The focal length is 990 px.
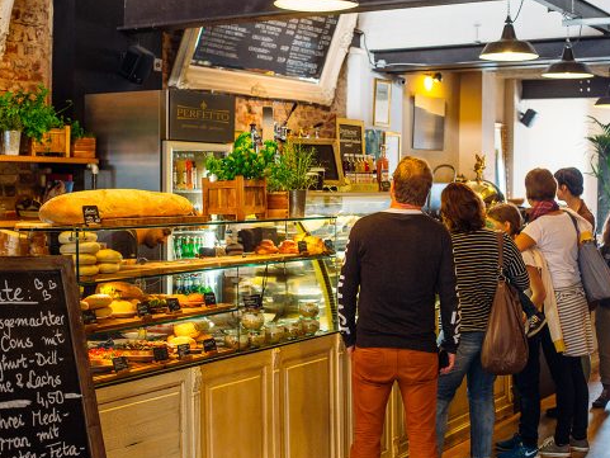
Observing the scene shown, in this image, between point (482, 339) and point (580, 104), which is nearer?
point (482, 339)

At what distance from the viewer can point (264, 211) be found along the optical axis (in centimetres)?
493

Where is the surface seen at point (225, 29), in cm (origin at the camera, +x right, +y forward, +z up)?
(-62, 772, 155)

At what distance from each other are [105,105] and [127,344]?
117 inches

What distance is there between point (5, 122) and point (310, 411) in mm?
2683

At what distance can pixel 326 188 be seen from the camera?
6.61m

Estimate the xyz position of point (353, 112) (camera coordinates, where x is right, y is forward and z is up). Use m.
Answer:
(0.47, 9.66, 1.14)

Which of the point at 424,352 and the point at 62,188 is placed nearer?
the point at 424,352

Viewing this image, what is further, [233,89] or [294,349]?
[233,89]

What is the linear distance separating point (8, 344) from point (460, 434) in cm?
365

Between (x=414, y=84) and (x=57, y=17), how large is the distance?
527 centimetres

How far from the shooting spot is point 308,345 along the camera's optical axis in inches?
190

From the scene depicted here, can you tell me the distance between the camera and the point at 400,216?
4.23 m

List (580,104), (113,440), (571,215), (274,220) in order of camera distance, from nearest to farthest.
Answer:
1. (113,440)
2. (274,220)
3. (571,215)
4. (580,104)

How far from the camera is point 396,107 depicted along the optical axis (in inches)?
417

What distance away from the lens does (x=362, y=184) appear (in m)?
7.05

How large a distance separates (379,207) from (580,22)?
8.36 feet

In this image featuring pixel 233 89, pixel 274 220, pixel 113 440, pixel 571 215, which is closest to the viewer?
pixel 113 440

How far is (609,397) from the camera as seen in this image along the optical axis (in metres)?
6.98

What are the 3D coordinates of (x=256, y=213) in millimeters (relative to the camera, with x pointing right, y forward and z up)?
(-238, 4911, 75)

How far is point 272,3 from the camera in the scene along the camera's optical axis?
6.08 m

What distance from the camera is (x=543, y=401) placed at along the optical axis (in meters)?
7.18

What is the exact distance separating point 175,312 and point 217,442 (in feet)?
1.93
